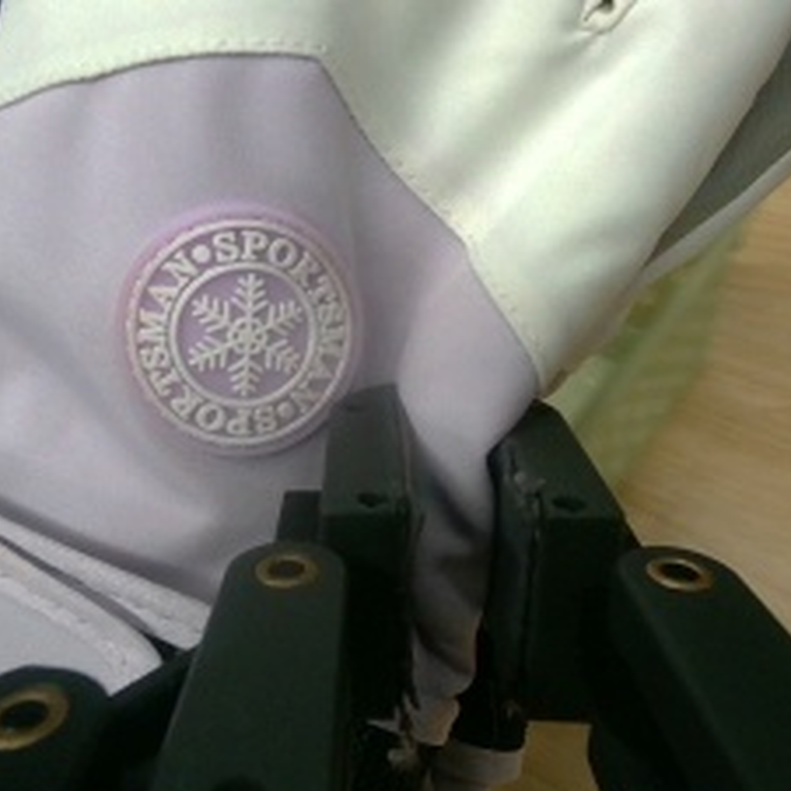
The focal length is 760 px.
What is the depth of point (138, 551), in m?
0.09
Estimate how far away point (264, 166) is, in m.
0.09
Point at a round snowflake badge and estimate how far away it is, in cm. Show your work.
Position in the image: (239, 330)
Endpoints: (238, 218), (238, 449)
Apparent size = 449 − 218 = 231 px
Physical size ≈ 2.8 cm
Depth = focal length × physical size ÷ apparent size = 760 × 2.8 ÷ 231 = 9.2 cm
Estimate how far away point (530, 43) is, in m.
0.09
